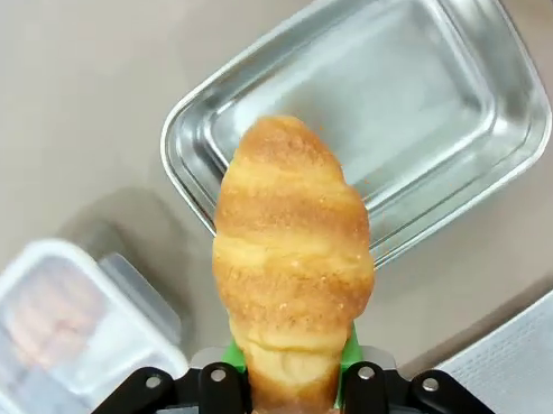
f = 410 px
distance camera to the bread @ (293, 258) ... 10.4 cm
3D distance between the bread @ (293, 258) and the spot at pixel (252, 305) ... 1.6 cm
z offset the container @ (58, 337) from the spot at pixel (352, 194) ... 14.6 cm
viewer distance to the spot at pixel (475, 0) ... 16.8 cm
